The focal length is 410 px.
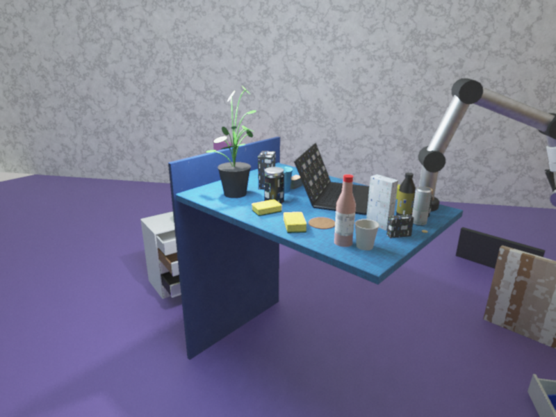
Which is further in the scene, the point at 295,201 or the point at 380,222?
the point at 295,201

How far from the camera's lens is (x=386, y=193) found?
1.41 meters

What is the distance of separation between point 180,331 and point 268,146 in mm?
1140

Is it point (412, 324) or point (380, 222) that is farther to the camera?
point (412, 324)

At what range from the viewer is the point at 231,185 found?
1.69 m

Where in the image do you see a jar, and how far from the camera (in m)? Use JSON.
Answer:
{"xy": [274, 184], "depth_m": 1.618}

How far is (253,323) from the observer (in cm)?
238.0

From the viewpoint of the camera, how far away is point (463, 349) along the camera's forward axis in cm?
219.4

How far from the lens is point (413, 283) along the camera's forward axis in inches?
109.29

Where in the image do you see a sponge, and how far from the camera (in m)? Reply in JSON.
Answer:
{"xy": [295, 222], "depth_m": 1.418}

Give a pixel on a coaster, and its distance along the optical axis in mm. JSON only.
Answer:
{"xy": [322, 223], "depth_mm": 1489}

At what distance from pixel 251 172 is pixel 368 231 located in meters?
0.93

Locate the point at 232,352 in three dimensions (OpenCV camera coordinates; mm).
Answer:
(-239, 754, 2164)

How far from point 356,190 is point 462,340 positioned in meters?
1.14

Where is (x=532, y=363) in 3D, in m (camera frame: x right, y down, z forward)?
(1.300, 0.789, 2.103)

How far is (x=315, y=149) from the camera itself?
6.004 feet

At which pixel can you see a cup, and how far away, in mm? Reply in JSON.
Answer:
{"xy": [365, 234], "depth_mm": 1281}

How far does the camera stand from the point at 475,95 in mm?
1434

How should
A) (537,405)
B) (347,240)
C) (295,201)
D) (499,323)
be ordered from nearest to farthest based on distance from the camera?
(347,240), (295,201), (537,405), (499,323)

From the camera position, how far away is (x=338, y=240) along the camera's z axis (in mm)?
1330

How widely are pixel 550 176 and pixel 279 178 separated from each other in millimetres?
1048
